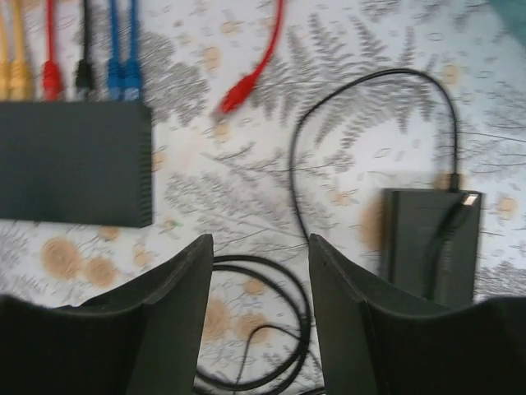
[INFO] the black power adapter at (x=430, y=234) left-right relation to gripper: Right
[INFO] the red plug at (x=52, y=82) left or right of hand: Left
[INFO] axial distance tip to the red plug at (x=52, y=82): 0.162 m
[INFO] the black power adapter at (x=430, y=234) offset from fingertips along pointing direction: 0.040 m
